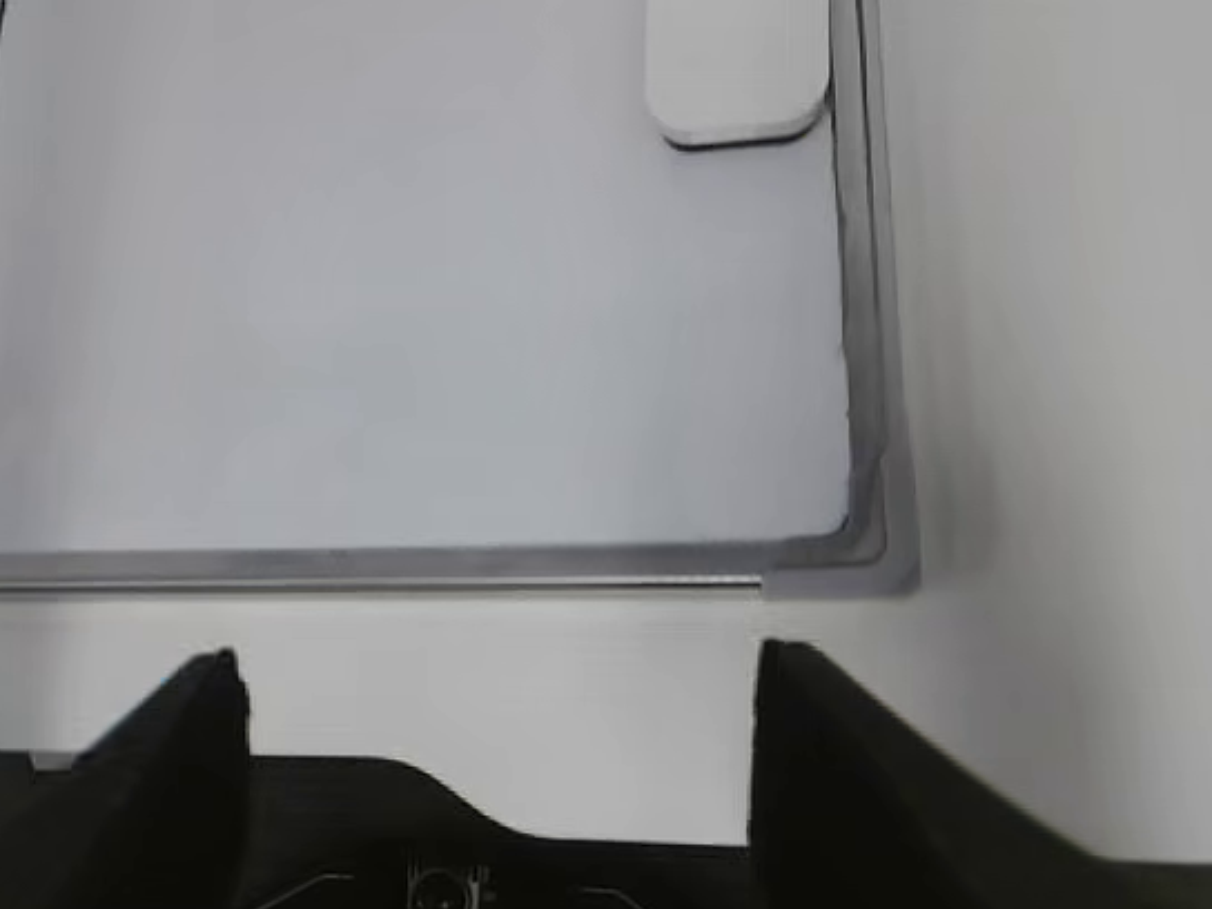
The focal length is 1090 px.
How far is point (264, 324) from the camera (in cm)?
42.2
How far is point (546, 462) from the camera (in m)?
0.377
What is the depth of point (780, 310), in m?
0.367
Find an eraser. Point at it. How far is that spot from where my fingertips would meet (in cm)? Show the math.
Where the fingertips would meet: at (493, 723), depth ≈ 12.1 cm
Eraser: at (738, 67), depth ≈ 38.2 cm
Forward = object depth - fingertip depth = 38.2 - 12.1 = 26.1 cm
Right of the fingertips ≈ 8.3 cm
Down from the fingertips ≈ -17.4 cm
Straight-line distance = √(forward² + right² + down²) = √(26.1² + 8.3² + (-17.4)²) = 32.4 cm
